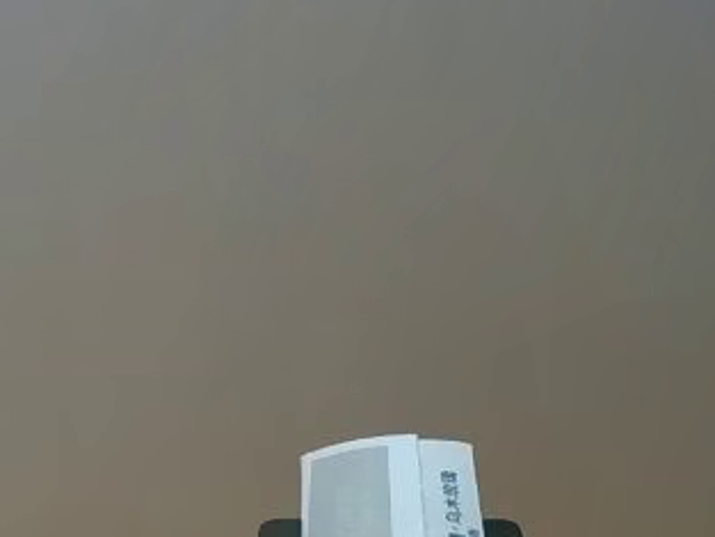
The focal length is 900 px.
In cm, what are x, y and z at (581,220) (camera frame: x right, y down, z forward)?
(7.3, -1.5, 29.9)

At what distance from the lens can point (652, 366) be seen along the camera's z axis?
0.311m

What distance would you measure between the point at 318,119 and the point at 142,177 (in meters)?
0.064

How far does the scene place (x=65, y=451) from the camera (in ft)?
1.125

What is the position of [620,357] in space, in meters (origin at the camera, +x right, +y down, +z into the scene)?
(0.091, 0.031, 0.311)

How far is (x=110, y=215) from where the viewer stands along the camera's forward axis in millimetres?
314

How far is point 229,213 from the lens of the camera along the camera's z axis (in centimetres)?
31.0

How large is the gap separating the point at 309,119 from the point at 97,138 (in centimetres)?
7.2

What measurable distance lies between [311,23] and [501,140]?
70 mm

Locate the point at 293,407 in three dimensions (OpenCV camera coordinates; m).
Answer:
(-0.024, 0.052, 0.329)

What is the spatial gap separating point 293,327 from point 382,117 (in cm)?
7.9

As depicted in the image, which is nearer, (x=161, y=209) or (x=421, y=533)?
(x=421, y=533)

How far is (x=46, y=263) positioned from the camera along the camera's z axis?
0.321 meters

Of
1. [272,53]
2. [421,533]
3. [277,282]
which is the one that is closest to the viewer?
[421,533]

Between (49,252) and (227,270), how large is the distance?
0.065 metres

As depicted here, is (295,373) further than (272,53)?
Yes

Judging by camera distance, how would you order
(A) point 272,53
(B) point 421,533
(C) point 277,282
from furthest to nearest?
(C) point 277,282 > (A) point 272,53 > (B) point 421,533

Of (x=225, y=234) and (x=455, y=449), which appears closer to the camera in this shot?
(x=455, y=449)

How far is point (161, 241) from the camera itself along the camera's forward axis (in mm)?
315

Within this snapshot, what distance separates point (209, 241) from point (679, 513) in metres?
0.198

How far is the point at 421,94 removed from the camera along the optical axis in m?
0.293

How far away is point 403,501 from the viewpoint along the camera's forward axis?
156mm

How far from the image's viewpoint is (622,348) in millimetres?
310
